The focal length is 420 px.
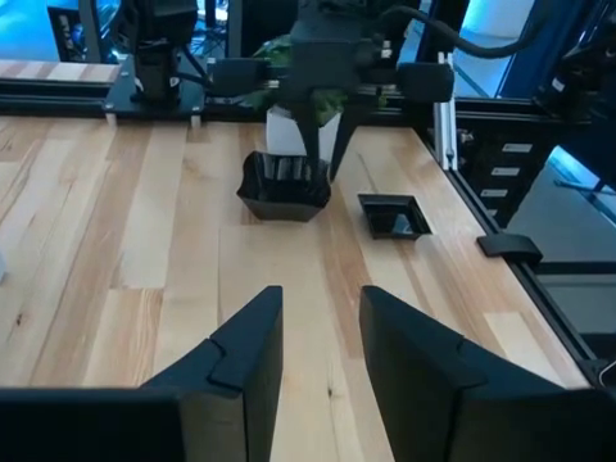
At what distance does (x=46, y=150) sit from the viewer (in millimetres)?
464

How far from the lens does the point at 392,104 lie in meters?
0.62

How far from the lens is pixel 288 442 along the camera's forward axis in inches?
10.09

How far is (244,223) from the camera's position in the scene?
40.8 cm

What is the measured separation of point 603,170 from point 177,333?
2.66m

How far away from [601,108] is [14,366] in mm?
801

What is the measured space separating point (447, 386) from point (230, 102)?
0.56 meters

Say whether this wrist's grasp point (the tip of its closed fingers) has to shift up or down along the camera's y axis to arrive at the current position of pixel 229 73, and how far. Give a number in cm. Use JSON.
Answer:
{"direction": "up", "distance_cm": 14.7}

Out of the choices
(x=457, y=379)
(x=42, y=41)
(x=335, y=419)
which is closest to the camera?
(x=457, y=379)

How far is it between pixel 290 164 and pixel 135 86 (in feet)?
0.89

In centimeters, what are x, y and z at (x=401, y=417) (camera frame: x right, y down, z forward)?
(1.8, 3.6, 8.0)

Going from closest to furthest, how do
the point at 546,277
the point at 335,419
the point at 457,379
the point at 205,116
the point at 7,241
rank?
the point at 457,379
the point at 335,419
the point at 7,241
the point at 205,116
the point at 546,277

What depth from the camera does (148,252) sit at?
0.36 metres

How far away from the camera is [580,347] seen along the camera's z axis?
13.56 inches

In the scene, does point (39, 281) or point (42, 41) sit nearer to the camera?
point (39, 281)

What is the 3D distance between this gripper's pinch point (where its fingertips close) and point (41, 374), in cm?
25.2

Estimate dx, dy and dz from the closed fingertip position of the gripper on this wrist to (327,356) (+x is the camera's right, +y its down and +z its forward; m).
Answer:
(0.010, 0.072, 0.198)

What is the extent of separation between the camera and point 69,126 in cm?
51.0

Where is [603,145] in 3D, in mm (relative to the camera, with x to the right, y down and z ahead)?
(1591, -459, 2309)

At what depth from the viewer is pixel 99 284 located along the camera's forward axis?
32.9 cm

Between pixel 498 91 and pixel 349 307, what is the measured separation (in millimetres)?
3210

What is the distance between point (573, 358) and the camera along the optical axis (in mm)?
334

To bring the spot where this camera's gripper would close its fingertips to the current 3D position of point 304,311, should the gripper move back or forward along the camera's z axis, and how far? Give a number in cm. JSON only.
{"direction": "forward", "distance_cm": 22.6}

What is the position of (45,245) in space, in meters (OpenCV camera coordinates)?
(-0.231, 0.013, 0.352)

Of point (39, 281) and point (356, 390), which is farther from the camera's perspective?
point (39, 281)

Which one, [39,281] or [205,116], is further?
[205,116]

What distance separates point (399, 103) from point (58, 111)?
1.545ft
